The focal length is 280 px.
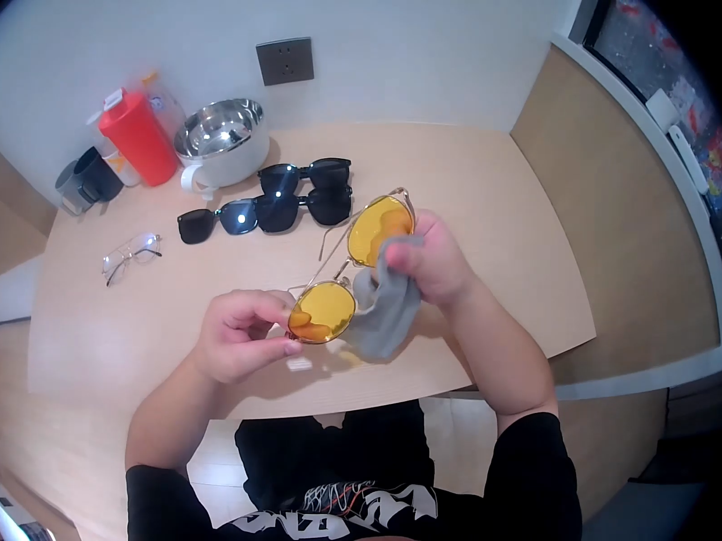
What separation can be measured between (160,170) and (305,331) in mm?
452

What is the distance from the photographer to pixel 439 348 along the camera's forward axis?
34.6 cm

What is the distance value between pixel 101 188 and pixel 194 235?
0.985 feet

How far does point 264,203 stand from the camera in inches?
15.80

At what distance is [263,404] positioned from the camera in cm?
30.1

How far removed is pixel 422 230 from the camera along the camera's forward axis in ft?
0.76

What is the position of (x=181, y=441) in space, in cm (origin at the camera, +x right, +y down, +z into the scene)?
(-19.6, 19.2, 21.7)

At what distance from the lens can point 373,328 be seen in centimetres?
26.4

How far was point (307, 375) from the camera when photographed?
323 millimetres

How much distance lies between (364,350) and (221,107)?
1.398 feet

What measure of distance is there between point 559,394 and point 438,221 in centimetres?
50.5

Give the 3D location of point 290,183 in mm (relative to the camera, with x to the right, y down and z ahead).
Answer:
(-107, -138, 409)

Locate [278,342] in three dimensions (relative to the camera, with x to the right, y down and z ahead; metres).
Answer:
(-0.065, 0.057, 0.209)

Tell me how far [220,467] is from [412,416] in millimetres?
1340

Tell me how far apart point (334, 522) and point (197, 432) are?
19.5 cm

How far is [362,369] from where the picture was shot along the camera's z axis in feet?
1.08

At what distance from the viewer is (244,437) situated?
18.07 inches

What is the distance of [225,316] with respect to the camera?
203mm
